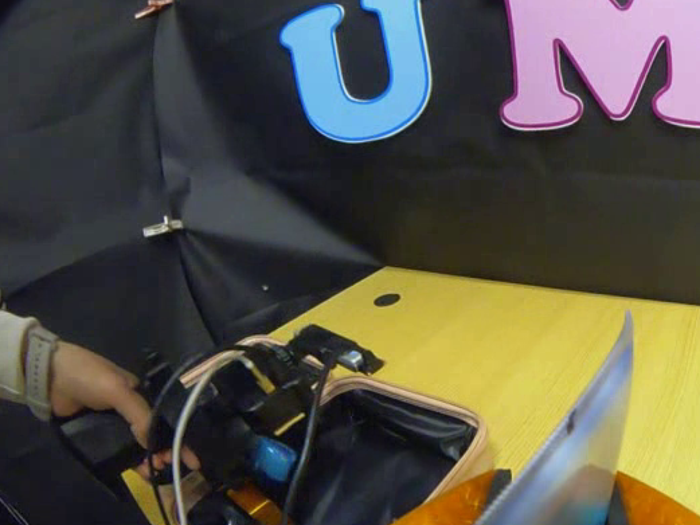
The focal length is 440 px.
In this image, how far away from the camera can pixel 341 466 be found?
471mm

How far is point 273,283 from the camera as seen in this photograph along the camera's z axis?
1034mm

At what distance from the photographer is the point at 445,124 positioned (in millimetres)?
645

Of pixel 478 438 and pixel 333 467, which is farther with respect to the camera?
pixel 333 467

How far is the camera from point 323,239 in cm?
100.7

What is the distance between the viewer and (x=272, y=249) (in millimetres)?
1003

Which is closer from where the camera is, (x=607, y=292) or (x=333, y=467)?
(x=333, y=467)

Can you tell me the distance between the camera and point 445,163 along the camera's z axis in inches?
27.14

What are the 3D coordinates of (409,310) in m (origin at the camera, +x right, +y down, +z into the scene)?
(0.110, 0.102, 0.803)

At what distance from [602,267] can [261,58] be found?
811 millimetres

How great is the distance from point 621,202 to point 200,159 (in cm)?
85.9

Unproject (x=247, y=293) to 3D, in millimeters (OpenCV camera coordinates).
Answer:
(-253, 77, 1031)

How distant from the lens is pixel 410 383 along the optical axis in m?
0.600

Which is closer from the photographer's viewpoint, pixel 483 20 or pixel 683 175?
pixel 683 175

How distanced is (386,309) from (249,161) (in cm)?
49.0

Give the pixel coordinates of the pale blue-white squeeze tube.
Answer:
(574,465)

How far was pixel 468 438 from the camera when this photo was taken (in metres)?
0.388

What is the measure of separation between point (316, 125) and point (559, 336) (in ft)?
1.997
